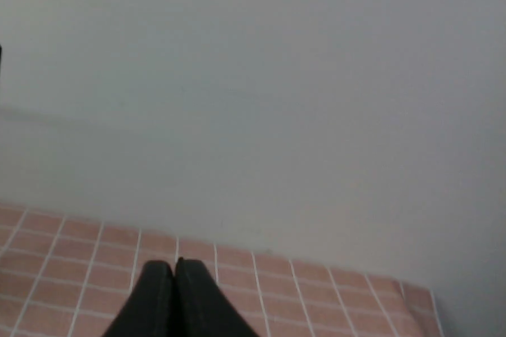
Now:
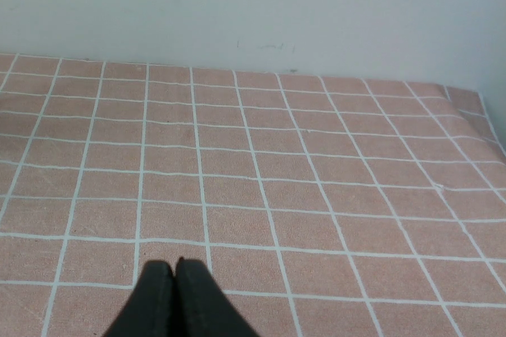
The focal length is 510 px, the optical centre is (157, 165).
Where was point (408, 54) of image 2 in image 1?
[369, 251]
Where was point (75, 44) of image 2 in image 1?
[79, 205]
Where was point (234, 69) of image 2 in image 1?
[216, 242]
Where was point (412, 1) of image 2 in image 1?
[371, 209]
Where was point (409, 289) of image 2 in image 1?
out of view
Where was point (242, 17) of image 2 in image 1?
[225, 202]
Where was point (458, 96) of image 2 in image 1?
[412, 294]
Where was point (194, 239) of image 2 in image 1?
out of view
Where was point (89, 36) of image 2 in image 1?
[91, 201]
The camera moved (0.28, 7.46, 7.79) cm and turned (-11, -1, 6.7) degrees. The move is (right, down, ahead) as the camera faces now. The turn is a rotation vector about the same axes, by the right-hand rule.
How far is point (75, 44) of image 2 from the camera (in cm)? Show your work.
Match in image 1: (79, 205)
Lens distortion: small
Without the rotation = (79, 205) rotated by (11, 1, -6.7) degrees = (87, 115)
Shift in y = 115 - 44 = 71 px
Pixels from centre = 115 - 165 = -50 px
Depth = (focal length * move down - pixels from centre * move ahead) / shift = (510 * 7.46 - (-50) * 7.79) / 71 = (3804.6 - (-389.5)) / 71 = 4194.1 / 71 = 59.1 cm
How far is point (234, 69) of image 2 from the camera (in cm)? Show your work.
Match in image 1: (216, 242)
Lens distortion: small
Without the rotation = (216, 242) rotated by (11, 1, -6.7) degrees = (227, 136)
Shift in y = 136 - 69 = 67 px
Pixels from centre = 136 - 165 = -29 px
Depth = (focal length * move down - pixels from centre * move ahead) / shift = (510 * 7.46 - (-29) * 7.79) / 67 = (3804.6 - (-225.91)) / 67 = 4030.51 / 67 = 60.2 cm
